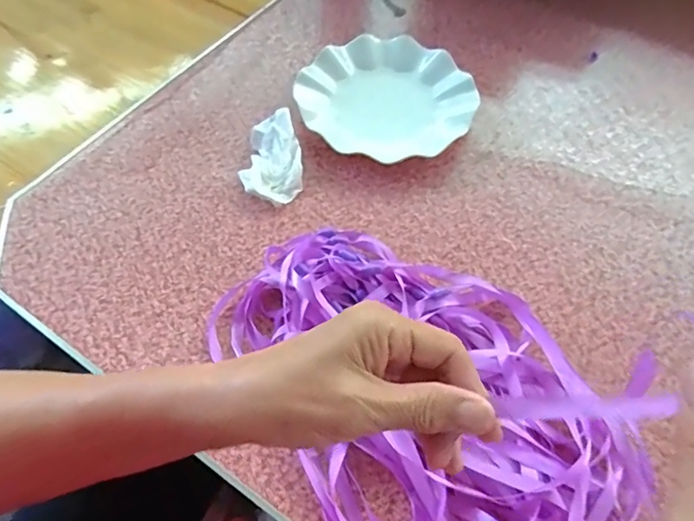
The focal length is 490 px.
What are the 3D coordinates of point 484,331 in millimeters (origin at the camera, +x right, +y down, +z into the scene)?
(110, 57, 390)

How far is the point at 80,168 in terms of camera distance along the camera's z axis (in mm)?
479

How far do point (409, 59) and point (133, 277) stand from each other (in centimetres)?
37.3

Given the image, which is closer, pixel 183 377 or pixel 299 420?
pixel 299 420

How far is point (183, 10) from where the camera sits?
2.143 ft

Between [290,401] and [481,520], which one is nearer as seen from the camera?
[290,401]

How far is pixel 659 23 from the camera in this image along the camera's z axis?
0.61 meters

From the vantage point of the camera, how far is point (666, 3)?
0.62 m

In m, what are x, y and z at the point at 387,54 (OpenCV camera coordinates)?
(0.045, -0.232, 0.547)

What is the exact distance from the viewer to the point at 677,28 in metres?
0.61

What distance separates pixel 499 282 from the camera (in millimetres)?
428

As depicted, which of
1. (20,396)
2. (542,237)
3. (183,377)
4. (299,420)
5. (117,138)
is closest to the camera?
(299,420)

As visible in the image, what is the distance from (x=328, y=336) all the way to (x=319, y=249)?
0.622 feet

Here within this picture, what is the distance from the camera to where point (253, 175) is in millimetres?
470

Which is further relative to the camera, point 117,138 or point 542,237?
point 117,138

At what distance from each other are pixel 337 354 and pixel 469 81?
0.40 metres

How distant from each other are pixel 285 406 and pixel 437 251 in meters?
0.26

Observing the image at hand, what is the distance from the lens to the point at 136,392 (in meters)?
0.25

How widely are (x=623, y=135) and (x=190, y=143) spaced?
0.46m

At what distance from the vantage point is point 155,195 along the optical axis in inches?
18.27

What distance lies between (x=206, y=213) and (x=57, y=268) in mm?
135

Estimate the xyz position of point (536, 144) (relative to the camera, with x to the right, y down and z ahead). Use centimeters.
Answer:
(19.9, -12.1, 51.0)

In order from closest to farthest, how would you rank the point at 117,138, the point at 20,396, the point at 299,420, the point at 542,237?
the point at 299,420 → the point at 20,396 → the point at 542,237 → the point at 117,138
